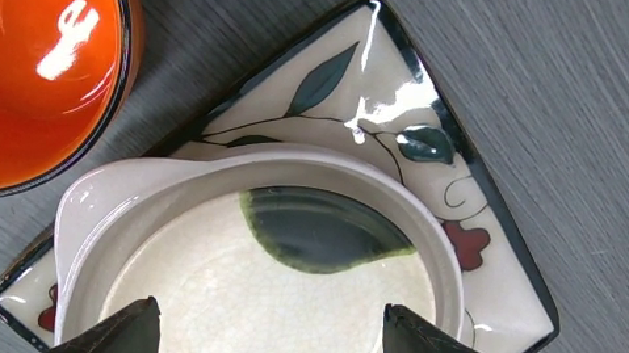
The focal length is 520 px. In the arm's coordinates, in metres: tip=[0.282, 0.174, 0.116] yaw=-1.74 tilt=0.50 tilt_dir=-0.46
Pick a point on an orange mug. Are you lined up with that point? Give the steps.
Orange mug: pixel (1, 43)
Where the gripper would land: (246, 233)
Gap right in the picture ~ -0.088 m
Gap up in the picture ~ 0.072 m
Picture right, in the arm's axes = (cos(yaw), sin(yaw)) = (cos(-1.74), sin(-1.74)) = (-0.168, -0.986)
Picture up, in the arm's axes = (-sin(yaw), cos(yaw)) = (0.986, -0.168)
Move = gap right * picture right + gap up * picture up = -0.088 * (-0.168, -0.986) + 0.072 * (0.986, -0.168) = (0.086, 0.075) m
New position = tip + move = (0.282, 0.174) + (0.086, 0.075) = (0.368, 0.249) m
Distance to move = sqrt(0.086**2 + 0.075**2) = 0.114 m
Lined up (within 0.02 m)? 0.114 >= 0.02, so no
